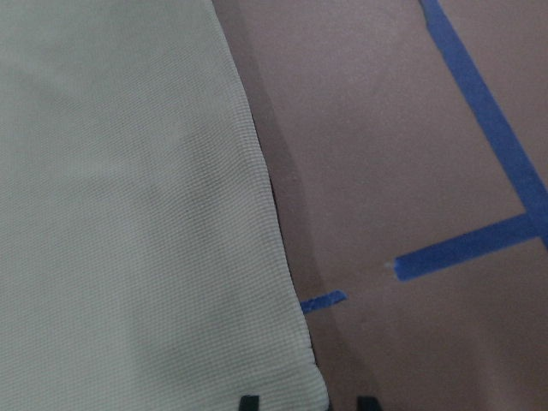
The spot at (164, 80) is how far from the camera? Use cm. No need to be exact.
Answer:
About 23 centimeters
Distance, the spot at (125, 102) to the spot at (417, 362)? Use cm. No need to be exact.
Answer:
About 20 centimeters
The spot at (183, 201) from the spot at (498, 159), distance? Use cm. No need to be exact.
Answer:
About 14 centimeters
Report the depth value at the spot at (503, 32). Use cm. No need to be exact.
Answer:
About 17 centimeters
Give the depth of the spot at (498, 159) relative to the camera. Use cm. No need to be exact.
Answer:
About 16 centimeters
